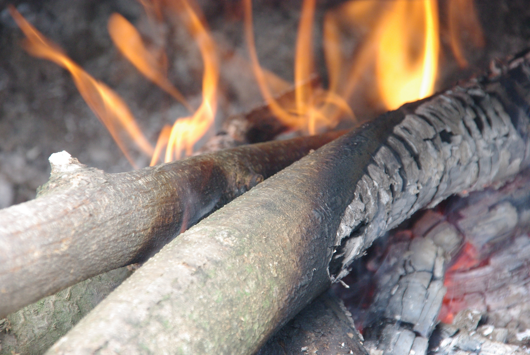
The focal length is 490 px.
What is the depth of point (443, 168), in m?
0.365
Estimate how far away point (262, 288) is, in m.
0.248
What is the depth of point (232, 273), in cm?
24.1
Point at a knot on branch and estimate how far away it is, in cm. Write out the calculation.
Location: (63, 163)
Endpoints: (48, 160), (86, 165)
Size in the image = sqrt((86 - 48)^2 + (165 - 160)^2) = 38 px
Real size: about 2.0 cm
Distance from the camera = focal length * real size / size in the image = 490 * 2.0 / 38 = 25.8 cm
